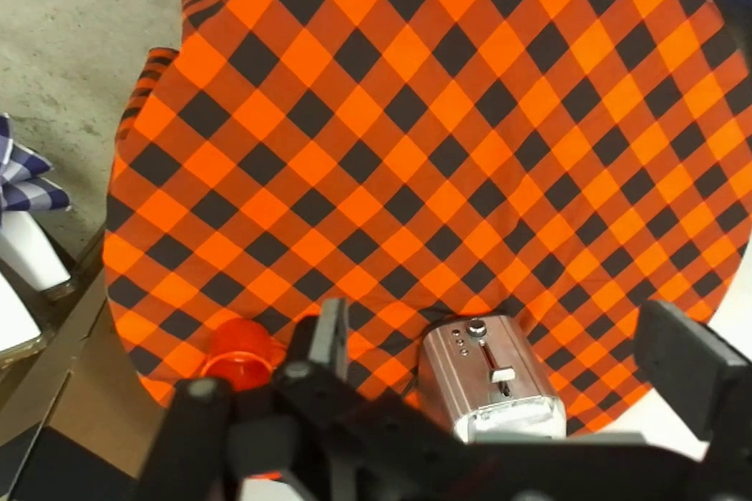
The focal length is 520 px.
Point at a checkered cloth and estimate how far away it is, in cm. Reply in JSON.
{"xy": [429, 158], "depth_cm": 64.6}
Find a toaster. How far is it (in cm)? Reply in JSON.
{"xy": [490, 399], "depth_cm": 65.7}
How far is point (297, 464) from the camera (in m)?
0.116
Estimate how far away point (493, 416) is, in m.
0.649
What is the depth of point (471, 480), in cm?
7.8
